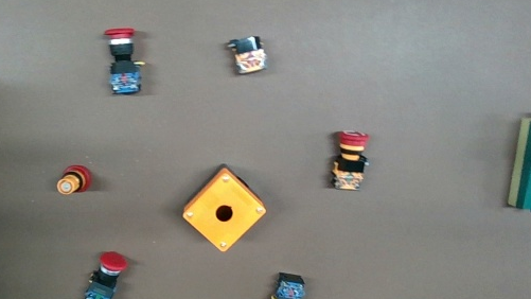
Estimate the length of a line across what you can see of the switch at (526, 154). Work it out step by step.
Actual size ≈ 12.3 cm
Edges: (526, 118), (526, 210)
Apparent size = 210 − 118 = 92 px
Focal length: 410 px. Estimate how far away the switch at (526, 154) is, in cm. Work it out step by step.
Distance from the camera = focal length × actual size / apparent size = 410 × 12.3 / 92 = 54.8 cm
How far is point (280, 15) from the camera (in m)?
0.51
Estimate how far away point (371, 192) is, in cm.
56.8
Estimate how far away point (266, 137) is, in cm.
55.0
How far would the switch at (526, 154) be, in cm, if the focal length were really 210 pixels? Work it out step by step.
Distance from the camera = focal length × actual size / apparent size = 210 × 12.3 / 92 = 28.1 cm
